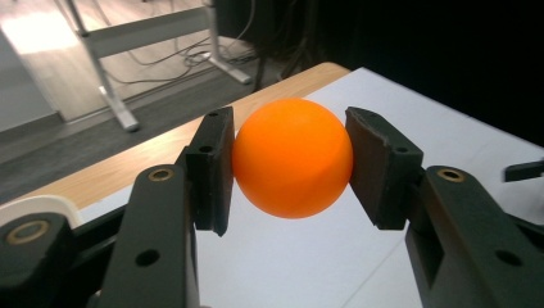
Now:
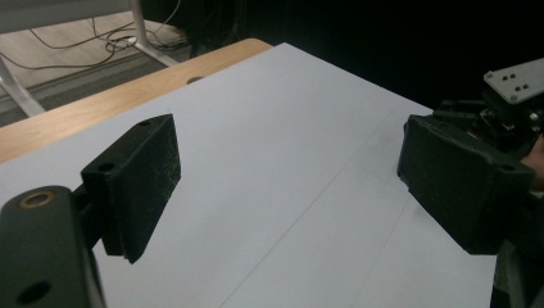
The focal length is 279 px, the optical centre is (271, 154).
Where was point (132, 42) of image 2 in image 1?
[207, 57]
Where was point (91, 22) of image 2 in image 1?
[174, 40]
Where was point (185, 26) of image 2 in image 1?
[255, 40]
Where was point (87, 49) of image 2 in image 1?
[169, 64]
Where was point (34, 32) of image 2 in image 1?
[129, 51]
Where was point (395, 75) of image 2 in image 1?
[481, 91]
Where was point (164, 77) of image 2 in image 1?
[246, 105]
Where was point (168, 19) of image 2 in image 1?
[241, 35]
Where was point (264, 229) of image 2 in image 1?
[349, 273]
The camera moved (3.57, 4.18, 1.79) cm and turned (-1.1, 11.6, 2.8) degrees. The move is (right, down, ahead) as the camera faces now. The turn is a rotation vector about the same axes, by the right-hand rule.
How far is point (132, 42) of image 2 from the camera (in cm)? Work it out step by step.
Same point in image 1: (207, 57)
Lens distortion: small
With the camera's turn undone = (207, 57) rotated by (1.1, -11.6, -2.8) degrees = (138, 49)
Disparity in y = 49 − 42 = 7 px, too small to triangulate
Estimated depth ≈ 200.7 cm
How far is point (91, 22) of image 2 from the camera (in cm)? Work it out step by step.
Same point in image 1: (174, 40)
Lens distortion: small
With the camera's turn undone = (174, 40) rotated by (1.1, -11.6, -2.8) degrees = (97, 29)
Disparity in y = 29 − 22 = 7 px, too small to triangulate
Estimated depth ≈ 221.4 cm
